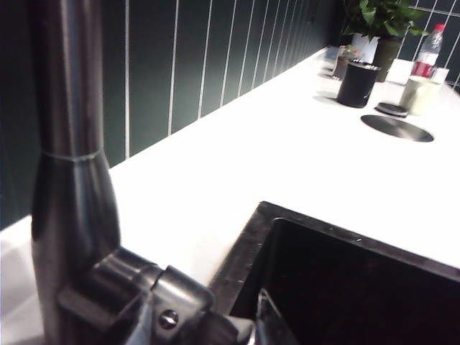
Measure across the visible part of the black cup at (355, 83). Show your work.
True size ≈ 7.6 cm
Endpoints: (343, 79), (372, 89)
Size in the image = √((372 − 343)² + (89 − 79)²) = 31 px
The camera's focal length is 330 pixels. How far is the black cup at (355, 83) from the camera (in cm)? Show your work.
Depth = focal length × true size ÷ size in the image = 330 × 7.6 ÷ 31 = 80.9 cm
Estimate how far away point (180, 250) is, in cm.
30.5
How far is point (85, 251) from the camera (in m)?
0.150
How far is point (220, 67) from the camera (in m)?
0.476
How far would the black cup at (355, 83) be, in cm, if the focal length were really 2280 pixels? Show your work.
Depth = focal length × true size ÷ size in the image = 2280 × 7.6 ÷ 31 = 559.0 cm
